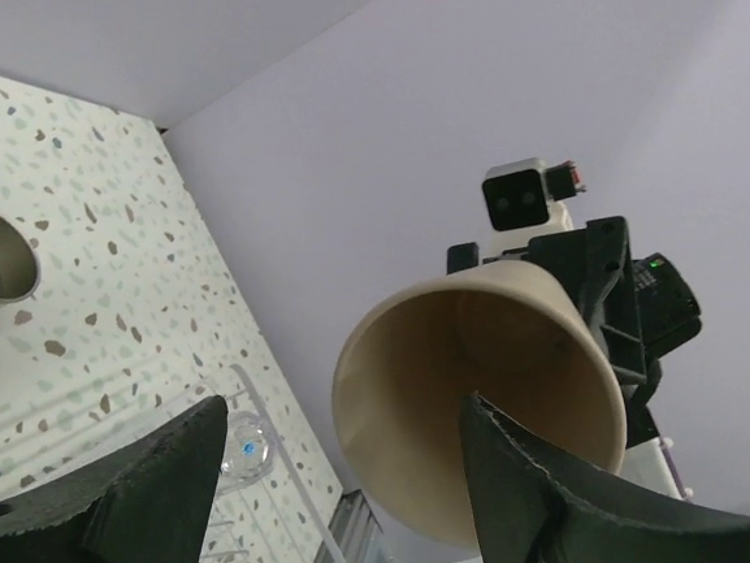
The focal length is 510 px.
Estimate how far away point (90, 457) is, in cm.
45.2
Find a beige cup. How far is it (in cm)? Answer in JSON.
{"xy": [495, 330], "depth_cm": 21.5}
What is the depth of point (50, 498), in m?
0.077
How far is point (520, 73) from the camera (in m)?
0.773
